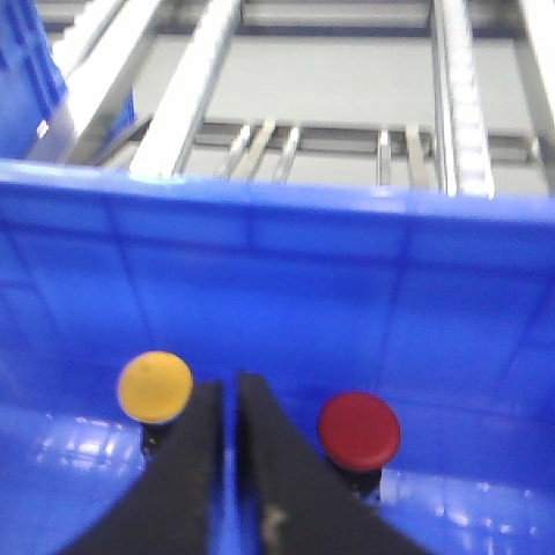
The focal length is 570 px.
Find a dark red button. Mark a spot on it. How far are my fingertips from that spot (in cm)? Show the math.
Where the fingertips would meet: at (233, 420), depth: about 11.7 cm
Dark red button: at (359, 434), depth: about 26.8 cm
Forward = object depth - fingertip depth = 26.8 - 11.7 = 15.1 cm
Right of the fingertips: about 6.3 cm
Down from the fingertips: about 4.8 cm
Straight-line distance = sqrt(forward^2 + right^2 + down^2) = sqrt(15.1^2 + 6.3^2 + 4.8^2) = 17.1 cm
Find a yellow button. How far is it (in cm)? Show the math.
Position in the image: (156, 380)
Edges: (137, 420), (170, 354)
Span in the image = sqrt((170 - 137)^2 + (420 - 354)^2) = 74 px
True span: about 3.7 cm
Distance from the camera = focal length * true span / span in the image = 570 * 3.7 / 74 = 28.5 cm
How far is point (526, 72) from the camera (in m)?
0.644
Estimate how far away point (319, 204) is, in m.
0.247
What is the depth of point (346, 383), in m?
0.342
